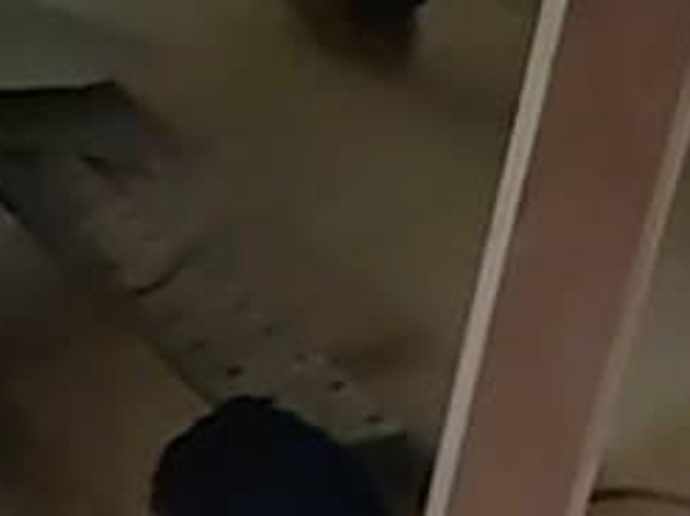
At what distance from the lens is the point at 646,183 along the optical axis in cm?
95.9

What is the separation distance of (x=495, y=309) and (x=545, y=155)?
101mm

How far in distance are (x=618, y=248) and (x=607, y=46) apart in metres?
0.148

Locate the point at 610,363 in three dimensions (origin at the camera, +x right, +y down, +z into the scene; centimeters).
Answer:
(17.2, 6.8, 103.9)

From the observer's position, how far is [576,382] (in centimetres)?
102.3

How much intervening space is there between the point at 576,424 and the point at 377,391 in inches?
11.09

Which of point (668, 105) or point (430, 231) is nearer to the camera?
point (668, 105)

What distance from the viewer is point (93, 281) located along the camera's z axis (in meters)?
1.313

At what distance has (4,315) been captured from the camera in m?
1.202

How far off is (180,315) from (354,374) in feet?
0.586

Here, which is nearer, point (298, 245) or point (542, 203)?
point (542, 203)

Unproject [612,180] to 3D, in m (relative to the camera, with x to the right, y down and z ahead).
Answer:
(0.158, -0.046, 0.943)

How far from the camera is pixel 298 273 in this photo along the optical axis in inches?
60.08

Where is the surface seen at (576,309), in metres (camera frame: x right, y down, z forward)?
(0.143, 0.032, 0.989)

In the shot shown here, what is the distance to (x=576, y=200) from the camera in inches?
36.67

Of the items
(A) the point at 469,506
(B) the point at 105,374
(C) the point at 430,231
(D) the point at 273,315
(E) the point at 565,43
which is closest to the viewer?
(E) the point at 565,43

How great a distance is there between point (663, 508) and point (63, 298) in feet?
1.635

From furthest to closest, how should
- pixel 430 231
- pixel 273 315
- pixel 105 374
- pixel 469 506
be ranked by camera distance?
pixel 430 231 > pixel 273 315 > pixel 105 374 > pixel 469 506

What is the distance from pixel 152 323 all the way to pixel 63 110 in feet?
1.287

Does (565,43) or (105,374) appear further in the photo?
(105,374)

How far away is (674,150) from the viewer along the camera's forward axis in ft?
3.120

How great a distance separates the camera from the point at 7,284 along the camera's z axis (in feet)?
3.951

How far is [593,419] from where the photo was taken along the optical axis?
105.6 centimetres
